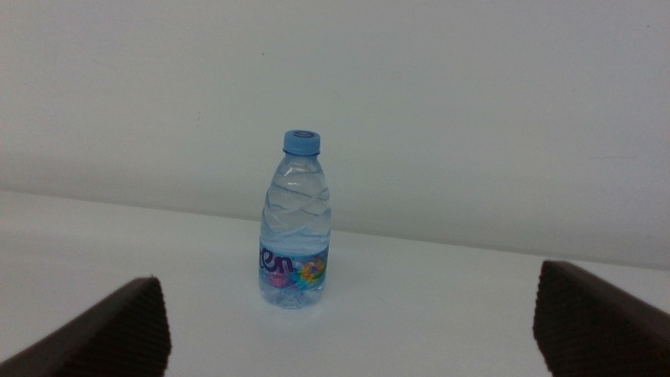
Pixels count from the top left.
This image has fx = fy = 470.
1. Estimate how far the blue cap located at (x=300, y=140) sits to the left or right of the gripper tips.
3.4 centimeters left
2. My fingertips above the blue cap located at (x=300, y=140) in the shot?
no
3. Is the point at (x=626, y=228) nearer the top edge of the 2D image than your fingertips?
yes
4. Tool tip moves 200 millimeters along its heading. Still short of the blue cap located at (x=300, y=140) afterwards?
yes
